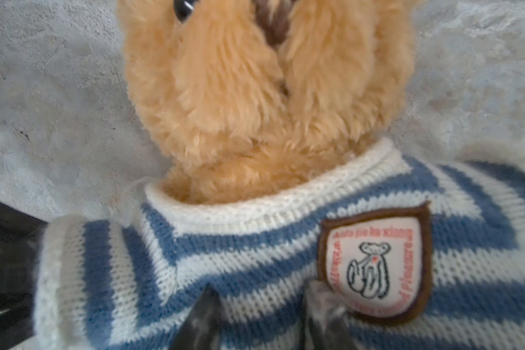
To push the badge at pixel [375, 264] away from the golden-brown teddy bear at pixel [260, 25], which side of the badge at pixel [375, 264] does my hand go on, left or right, from the camera's view? Left.
Tap the badge at pixel [375, 264] on its left side, camera view. Does the badge at pixel [375, 264] end up closer or farther, relative to the golden-brown teddy bear at pixel [260, 25]? Farther.
